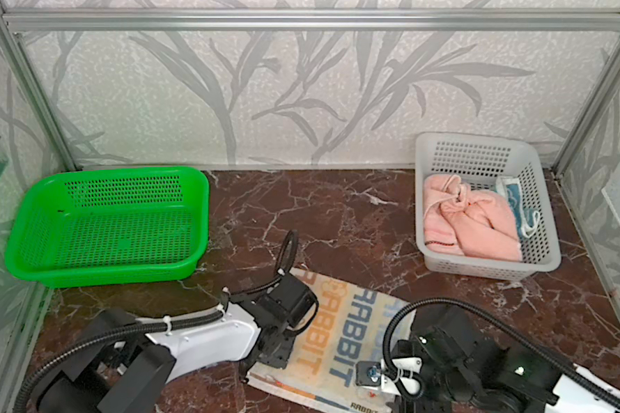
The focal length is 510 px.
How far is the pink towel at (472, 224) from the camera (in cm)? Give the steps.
True size ≈ 14.6 cm
Opposite edges: (468, 258), (477, 190)
Size in the image = sqrt((477 - 468)^2 + (258 - 190)^2) = 69 px
Depth = focal length * true size / size in the image = 510 * 14.6 / 69 = 107.9 cm
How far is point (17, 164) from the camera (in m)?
1.06
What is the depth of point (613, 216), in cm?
89.8
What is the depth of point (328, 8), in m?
0.98
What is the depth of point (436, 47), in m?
1.05
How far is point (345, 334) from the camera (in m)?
0.96
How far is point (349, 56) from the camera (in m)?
1.06
